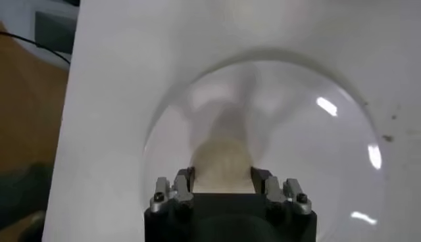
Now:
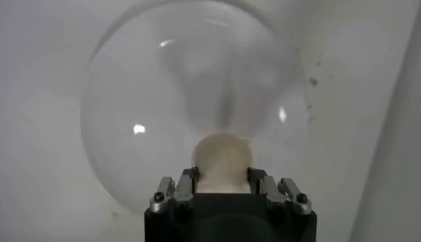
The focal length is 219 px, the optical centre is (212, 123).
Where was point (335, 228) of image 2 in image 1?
out of view
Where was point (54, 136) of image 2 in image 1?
[113, 198]
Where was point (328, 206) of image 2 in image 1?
out of view
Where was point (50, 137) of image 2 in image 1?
[110, 199]
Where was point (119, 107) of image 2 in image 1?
[172, 176]
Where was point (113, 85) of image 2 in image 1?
[168, 157]
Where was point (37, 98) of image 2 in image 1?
[102, 165]
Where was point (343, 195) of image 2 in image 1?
out of view
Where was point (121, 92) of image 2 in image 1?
[175, 163]
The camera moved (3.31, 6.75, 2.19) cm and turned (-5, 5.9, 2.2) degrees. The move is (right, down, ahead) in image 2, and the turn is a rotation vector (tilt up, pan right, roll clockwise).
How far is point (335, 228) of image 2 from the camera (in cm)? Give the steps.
Same point in image 1: out of view, so can't triangulate
Depth ≈ 34.4 cm
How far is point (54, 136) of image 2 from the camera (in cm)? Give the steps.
Same point in image 1: (113, 198)
Lens distortion: small
With the camera's turn undone = (113, 198) rotated by (5, -5.9, -2.2) degrees = (90, 185)
Parallax in y = 185 - 136 = 49 px
Pixels from centre = 185 - 123 = 62 px
Depth = (focal length * move down - pixels from centre * move ahead) / parallax = (219 * 6.75 - 62 * 2.19) / 49 = (1478.25 - 135.78) / 49 = 1342.47 / 49 = 27.4 cm
